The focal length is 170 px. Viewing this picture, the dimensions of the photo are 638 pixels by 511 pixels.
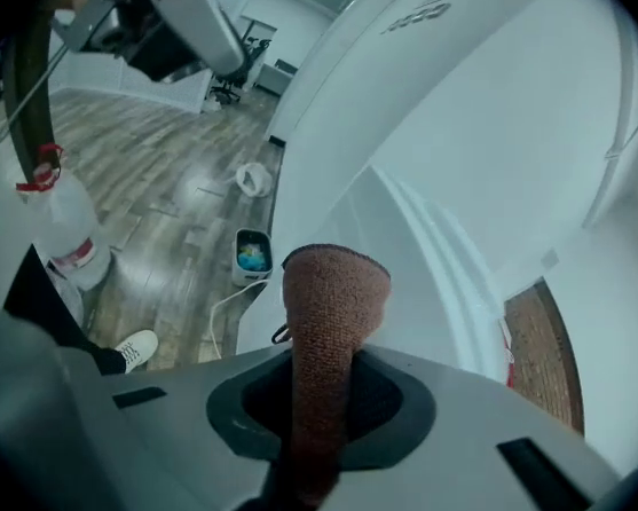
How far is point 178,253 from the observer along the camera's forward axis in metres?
0.731

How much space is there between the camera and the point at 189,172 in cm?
101.0

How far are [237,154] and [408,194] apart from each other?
175.0 centimetres

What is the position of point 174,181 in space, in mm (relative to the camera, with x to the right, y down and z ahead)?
(-954, -486, 904)

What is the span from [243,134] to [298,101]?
2.363ft

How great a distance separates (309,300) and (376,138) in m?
0.435

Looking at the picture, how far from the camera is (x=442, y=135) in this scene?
310mm

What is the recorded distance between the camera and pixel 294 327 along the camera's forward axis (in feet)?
0.283

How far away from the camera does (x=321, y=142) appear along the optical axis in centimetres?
71.5

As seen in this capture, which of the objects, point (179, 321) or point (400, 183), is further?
point (179, 321)

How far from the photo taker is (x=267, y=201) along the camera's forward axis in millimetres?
1293

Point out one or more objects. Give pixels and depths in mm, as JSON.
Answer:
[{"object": "brown cloth", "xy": [335, 306], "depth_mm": 83}]

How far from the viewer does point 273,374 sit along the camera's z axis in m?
0.070

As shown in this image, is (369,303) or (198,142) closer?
(369,303)

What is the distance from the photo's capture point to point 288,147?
1.617 m

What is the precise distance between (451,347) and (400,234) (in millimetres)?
97

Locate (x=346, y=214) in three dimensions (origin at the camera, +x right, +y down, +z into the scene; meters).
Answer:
(0.036, -0.053, 0.220)

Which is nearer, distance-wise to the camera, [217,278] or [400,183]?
[400,183]
